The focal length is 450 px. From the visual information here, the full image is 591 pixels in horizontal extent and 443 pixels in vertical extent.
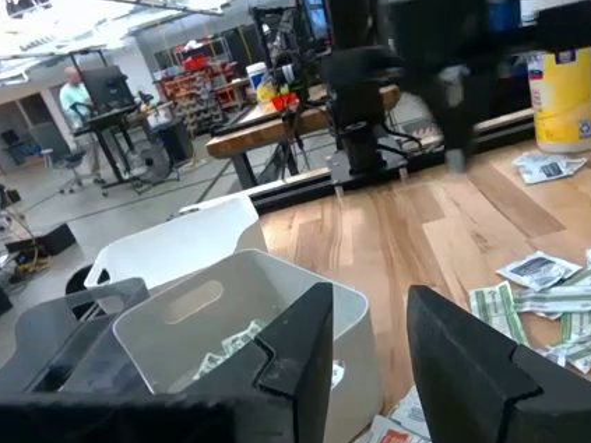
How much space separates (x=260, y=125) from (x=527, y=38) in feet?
4.345

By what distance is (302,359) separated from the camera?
68mm

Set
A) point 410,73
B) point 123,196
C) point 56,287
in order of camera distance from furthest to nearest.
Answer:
point 123,196, point 56,287, point 410,73

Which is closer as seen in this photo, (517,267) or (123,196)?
(517,267)

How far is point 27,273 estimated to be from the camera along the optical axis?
11.752 feet

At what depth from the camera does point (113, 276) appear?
54.2 centimetres

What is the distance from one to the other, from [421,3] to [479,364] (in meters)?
0.272

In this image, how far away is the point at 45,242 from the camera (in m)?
3.656

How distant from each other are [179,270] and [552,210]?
41.6 cm

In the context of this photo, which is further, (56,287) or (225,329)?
(56,287)

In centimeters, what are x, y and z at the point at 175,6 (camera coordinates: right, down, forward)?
(-113.5, -205.2, 447.5)

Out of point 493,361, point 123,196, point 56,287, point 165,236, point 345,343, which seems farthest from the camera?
point 123,196

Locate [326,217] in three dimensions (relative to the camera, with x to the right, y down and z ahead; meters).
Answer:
(0.045, -0.006, 0.643)

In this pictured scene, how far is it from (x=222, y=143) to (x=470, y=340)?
1.511 meters

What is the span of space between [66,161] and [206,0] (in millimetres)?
2024

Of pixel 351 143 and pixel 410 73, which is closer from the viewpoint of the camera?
pixel 410 73

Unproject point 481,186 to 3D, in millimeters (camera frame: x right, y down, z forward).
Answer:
(237, -45, 560)

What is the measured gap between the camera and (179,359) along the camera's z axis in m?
0.398

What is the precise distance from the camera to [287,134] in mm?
1447

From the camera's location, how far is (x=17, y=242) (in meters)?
3.628

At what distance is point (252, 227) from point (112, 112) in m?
4.071

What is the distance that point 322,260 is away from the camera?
51.8cm

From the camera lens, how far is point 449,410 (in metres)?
0.077
